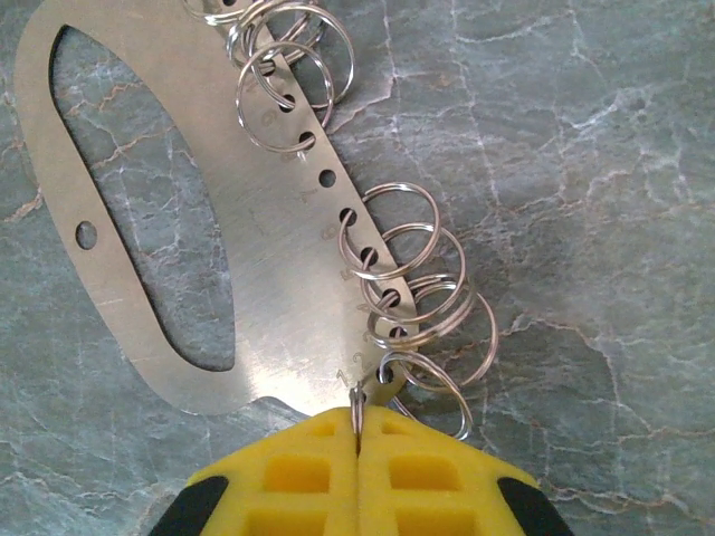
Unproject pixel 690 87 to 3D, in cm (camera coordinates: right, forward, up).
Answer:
(6.1, 8.0, 3.3)

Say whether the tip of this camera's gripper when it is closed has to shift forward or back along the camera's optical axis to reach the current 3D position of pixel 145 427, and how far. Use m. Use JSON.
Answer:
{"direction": "forward", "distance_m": 0.027}

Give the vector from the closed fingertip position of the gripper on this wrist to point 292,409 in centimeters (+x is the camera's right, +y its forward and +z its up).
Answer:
(-1.8, 1.4, 0.0)

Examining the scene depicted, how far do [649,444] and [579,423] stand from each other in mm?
13

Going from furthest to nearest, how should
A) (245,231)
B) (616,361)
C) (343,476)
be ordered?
(245,231)
(616,361)
(343,476)

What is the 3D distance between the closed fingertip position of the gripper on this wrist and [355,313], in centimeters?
2.5

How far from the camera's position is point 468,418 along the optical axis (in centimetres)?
9.5

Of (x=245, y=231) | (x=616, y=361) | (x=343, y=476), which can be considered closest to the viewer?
(x=343, y=476)

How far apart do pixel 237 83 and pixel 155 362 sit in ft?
0.251

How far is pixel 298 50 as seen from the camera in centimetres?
10.2

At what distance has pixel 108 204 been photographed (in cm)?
12.0

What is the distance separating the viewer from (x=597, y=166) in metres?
0.085

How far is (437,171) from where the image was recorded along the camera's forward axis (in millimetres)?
94

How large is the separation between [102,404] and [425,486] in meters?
0.100

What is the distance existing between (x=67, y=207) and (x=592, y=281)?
13.7cm

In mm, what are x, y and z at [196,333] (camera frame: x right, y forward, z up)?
(-43, 114, -18)

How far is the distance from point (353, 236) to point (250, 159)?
32mm

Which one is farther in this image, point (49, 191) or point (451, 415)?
point (49, 191)

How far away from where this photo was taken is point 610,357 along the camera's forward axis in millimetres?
87

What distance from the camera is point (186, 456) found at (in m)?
0.117

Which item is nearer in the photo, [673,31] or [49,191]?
[673,31]

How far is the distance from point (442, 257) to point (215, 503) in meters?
0.062

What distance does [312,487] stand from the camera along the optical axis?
73 millimetres

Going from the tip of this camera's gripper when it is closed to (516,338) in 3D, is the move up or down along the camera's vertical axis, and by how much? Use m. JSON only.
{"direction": "up", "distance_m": 0.020}

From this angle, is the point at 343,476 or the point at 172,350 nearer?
the point at 343,476

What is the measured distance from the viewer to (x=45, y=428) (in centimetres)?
13.1

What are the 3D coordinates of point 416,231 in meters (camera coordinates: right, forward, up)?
(0.012, 0.096, 0.007)
